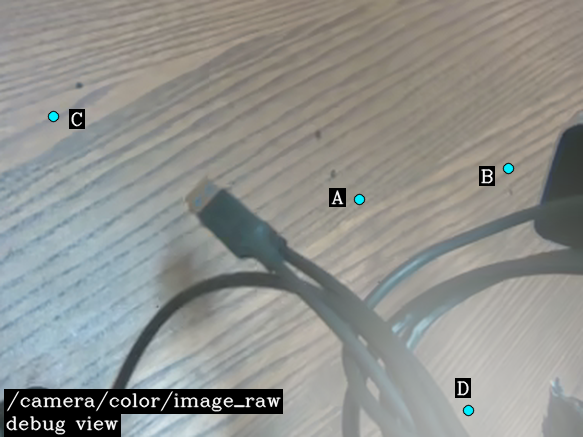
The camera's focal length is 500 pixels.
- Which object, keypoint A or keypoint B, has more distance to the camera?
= keypoint B
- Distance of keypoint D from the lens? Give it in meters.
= 0.266
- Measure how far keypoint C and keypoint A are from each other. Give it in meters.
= 0.162
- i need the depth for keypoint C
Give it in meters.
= 0.235
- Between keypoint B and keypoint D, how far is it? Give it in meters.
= 0.174
